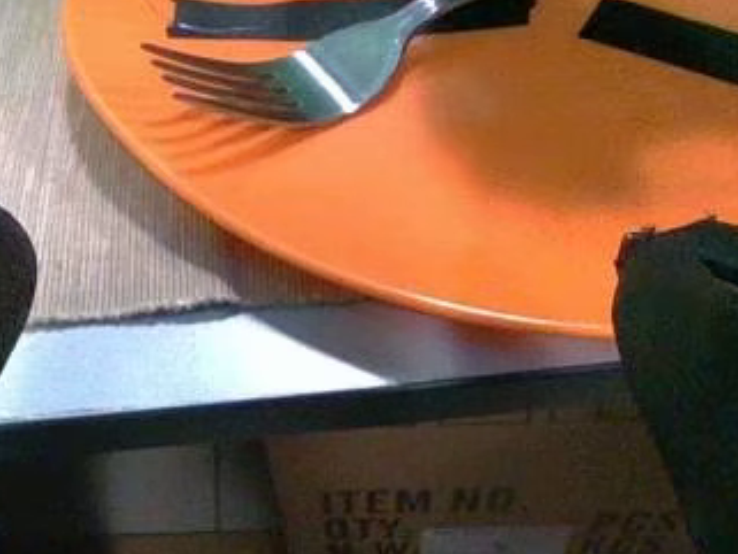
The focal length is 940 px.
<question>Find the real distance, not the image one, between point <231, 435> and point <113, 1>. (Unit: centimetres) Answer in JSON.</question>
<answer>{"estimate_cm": 11.7}</answer>
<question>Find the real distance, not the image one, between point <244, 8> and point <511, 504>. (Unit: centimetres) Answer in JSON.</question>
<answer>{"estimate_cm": 47.1}</answer>
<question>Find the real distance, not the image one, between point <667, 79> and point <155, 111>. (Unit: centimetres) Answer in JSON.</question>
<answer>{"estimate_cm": 11.8}</answer>
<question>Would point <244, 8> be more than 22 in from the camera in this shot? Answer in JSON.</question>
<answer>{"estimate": false}</answer>
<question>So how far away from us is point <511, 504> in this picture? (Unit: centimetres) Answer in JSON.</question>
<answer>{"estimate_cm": 64.0}</answer>
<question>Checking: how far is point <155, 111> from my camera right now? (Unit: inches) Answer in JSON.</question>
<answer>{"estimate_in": 8.2}</answer>
